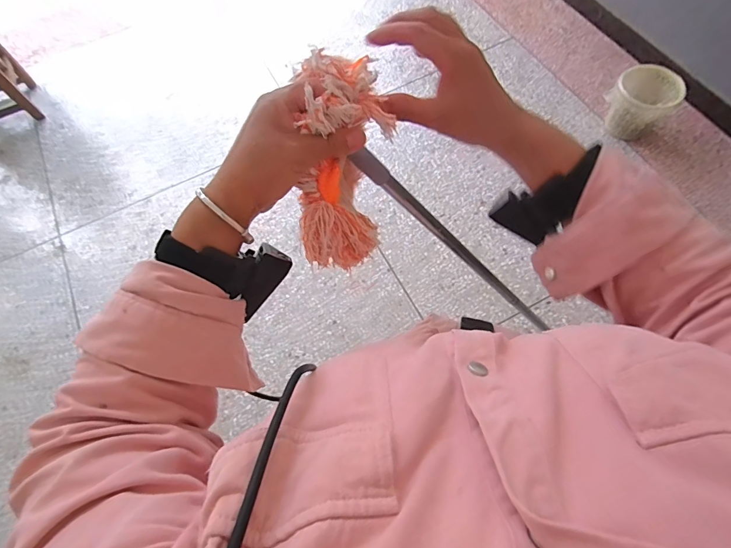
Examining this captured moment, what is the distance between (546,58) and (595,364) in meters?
2.175

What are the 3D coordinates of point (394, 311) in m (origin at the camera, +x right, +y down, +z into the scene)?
(0.107, 0.137, 1.444)

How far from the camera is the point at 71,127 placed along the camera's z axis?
1855 millimetres

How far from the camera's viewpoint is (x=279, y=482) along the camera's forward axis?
0.181 metres

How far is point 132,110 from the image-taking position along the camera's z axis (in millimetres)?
1885

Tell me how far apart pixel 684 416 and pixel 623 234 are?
0.159 m

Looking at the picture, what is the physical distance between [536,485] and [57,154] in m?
2.289

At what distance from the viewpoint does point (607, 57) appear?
75.75 inches

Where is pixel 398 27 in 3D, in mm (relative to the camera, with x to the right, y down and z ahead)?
(26, -194, 311)

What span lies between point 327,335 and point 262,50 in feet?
5.006

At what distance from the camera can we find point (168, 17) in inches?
85.68

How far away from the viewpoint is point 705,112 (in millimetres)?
1695

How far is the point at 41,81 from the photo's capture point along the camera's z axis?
6.541 feet

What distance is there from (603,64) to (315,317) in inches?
71.68

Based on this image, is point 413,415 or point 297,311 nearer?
point 413,415

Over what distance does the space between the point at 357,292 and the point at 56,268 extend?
120.4 cm

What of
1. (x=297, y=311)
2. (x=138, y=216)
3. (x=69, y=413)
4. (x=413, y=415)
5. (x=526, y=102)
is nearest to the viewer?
(x=413, y=415)

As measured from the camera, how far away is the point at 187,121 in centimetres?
187.6

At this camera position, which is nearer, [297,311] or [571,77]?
[297,311]

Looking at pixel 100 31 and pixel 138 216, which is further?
pixel 100 31

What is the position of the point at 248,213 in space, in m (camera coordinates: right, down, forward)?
(-0.091, -0.047, 0.306)

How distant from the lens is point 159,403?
270 mm

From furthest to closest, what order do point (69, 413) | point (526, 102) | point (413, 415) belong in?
point (526, 102) > point (69, 413) > point (413, 415)
